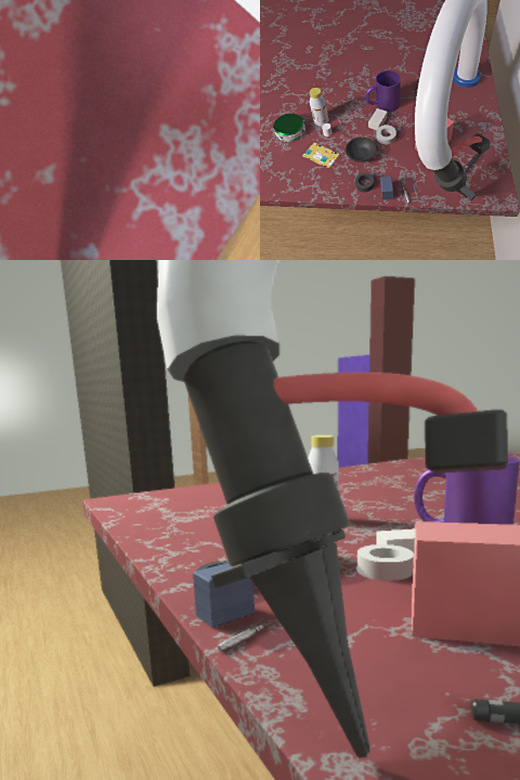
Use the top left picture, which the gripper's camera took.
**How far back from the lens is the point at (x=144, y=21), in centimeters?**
17

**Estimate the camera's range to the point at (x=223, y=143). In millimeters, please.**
168

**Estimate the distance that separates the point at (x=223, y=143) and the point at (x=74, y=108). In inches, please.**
2

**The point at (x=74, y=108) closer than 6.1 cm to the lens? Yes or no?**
no

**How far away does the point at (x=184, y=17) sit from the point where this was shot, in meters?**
0.17

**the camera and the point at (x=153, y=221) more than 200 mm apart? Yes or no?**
no

